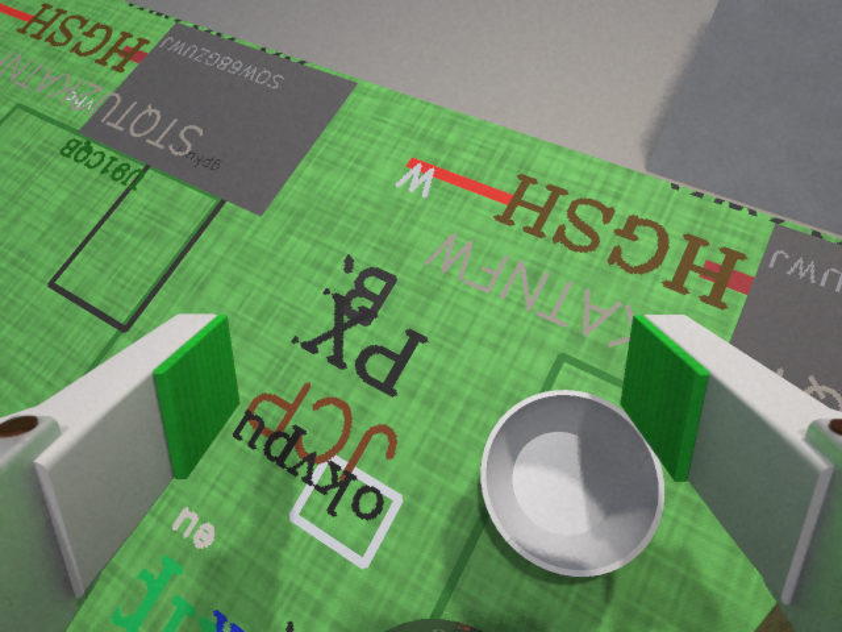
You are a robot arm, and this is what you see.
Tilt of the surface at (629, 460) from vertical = 26°
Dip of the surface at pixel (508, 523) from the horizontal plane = 68°
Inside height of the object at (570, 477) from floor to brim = 0.7 inches
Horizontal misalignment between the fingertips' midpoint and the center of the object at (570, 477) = 1.7 inches
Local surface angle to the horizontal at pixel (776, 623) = 90°
